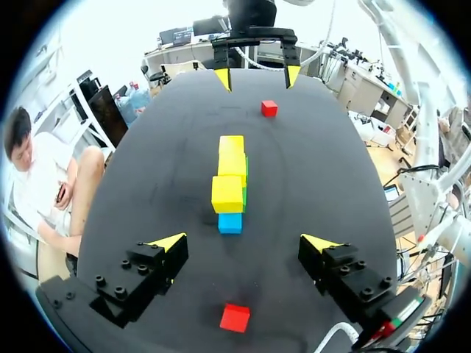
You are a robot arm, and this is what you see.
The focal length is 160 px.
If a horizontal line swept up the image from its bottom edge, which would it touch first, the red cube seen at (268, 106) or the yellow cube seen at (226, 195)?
The yellow cube

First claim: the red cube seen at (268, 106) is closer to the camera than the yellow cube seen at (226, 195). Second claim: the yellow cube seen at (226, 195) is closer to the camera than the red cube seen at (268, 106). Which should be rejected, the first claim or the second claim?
The first claim

